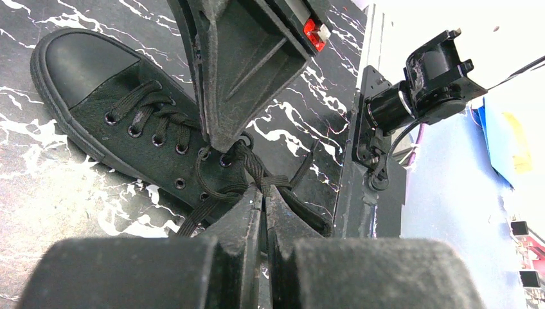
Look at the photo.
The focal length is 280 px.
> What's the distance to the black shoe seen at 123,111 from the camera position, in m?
Its depth is about 0.18 meters.
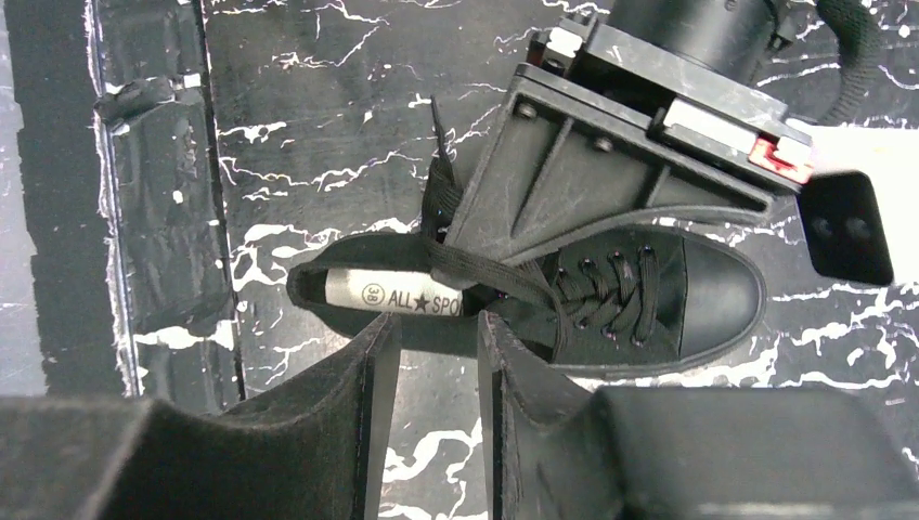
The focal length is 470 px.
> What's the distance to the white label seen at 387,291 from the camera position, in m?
Its depth is about 0.23 meters.
